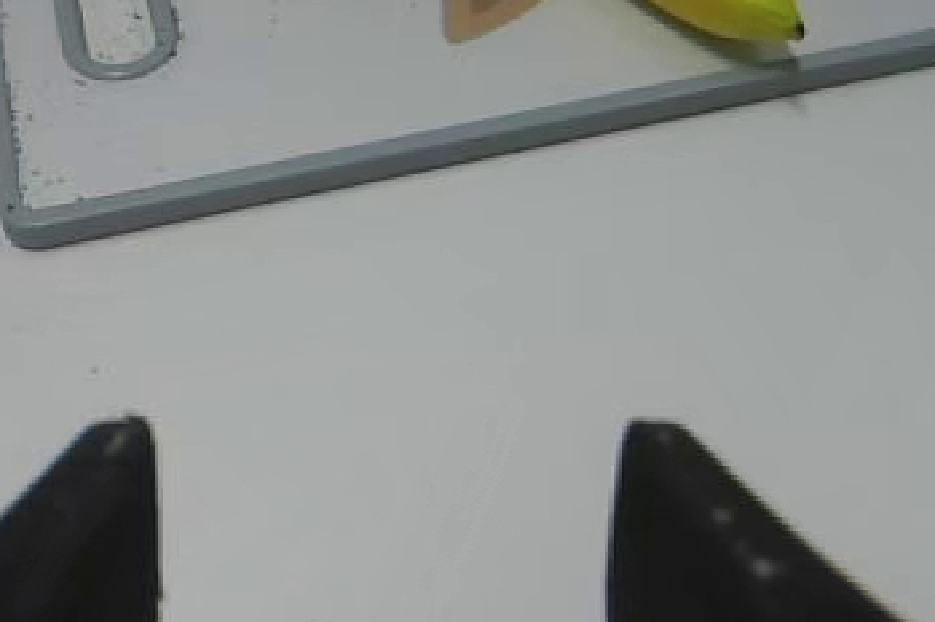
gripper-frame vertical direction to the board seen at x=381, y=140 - Down.
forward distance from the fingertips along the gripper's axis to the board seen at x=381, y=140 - 0.310 m.
